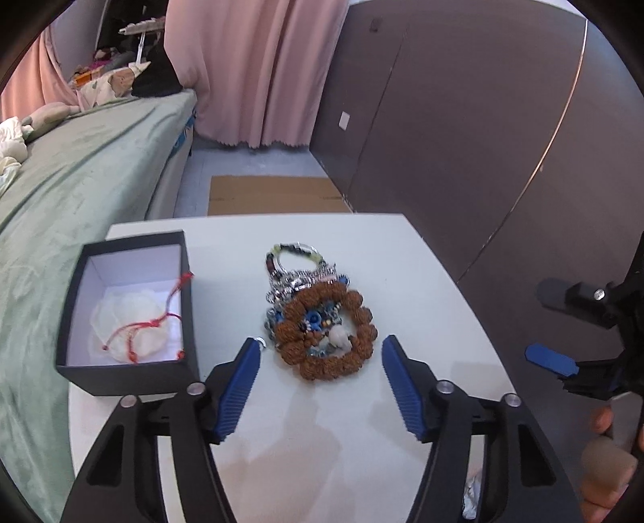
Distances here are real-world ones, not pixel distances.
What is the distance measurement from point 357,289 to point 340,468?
18.0 cm

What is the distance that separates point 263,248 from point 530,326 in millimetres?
633

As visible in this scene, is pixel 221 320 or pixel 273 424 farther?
pixel 221 320

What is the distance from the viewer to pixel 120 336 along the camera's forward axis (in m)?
0.14

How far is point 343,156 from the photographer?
4.040 ft

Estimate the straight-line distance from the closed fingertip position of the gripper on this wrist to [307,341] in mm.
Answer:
65

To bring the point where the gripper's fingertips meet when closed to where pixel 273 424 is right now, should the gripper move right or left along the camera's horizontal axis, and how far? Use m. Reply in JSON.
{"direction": "left", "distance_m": 0.036}

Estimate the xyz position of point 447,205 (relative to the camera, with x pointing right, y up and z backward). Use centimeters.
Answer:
(39.2, 21.7, -67.9)

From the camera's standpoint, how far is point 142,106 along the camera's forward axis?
0.66m

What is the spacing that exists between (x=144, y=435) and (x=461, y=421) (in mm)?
97

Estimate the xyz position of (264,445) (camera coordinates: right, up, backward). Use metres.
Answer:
(-0.041, -0.123, -0.144)

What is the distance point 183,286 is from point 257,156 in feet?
5.08

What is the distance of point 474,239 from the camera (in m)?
0.60

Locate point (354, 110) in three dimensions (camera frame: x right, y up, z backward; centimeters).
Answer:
(16.9, 84.5, -106.3)

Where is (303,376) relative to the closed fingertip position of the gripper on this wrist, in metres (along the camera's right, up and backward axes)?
(-0.014, -0.043, -0.048)

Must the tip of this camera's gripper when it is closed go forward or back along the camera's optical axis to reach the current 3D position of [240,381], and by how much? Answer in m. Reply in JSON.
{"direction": "back", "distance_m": 0.045}

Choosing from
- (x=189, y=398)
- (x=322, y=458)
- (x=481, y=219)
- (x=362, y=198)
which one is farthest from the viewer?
(x=362, y=198)

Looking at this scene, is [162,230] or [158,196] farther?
[158,196]

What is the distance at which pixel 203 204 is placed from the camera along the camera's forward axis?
1015 mm

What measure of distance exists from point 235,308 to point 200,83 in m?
1.51

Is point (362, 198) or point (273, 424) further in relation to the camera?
point (362, 198)

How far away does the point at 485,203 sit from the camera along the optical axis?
21.72 inches

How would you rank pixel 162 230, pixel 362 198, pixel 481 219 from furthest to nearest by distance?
pixel 362 198
pixel 481 219
pixel 162 230

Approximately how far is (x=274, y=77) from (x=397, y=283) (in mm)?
1486

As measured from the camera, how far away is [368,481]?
13.6 cm

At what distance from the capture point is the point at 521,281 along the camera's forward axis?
1.553 ft

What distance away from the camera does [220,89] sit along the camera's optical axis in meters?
1.08
